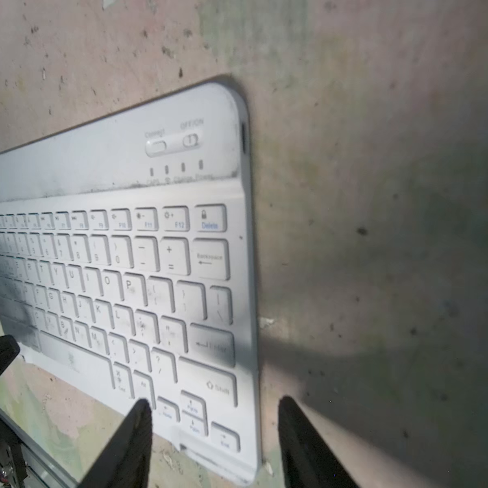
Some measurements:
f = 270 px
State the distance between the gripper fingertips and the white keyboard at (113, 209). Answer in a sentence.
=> From the end effector fingertips to the white keyboard at (113, 209) it is 0.089 m.
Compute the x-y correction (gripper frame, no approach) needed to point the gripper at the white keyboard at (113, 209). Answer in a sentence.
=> The alignment correction needed for the white keyboard at (113, 209) in the gripper frame is 0.045 m left and 0.048 m up.
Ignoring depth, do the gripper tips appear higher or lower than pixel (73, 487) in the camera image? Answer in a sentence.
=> In the camera image, the gripper tips appear higher than pixel (73, 487).
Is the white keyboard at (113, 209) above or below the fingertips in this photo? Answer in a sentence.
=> The white keyboard at (113, 209) appears above the fingertips in the photo.
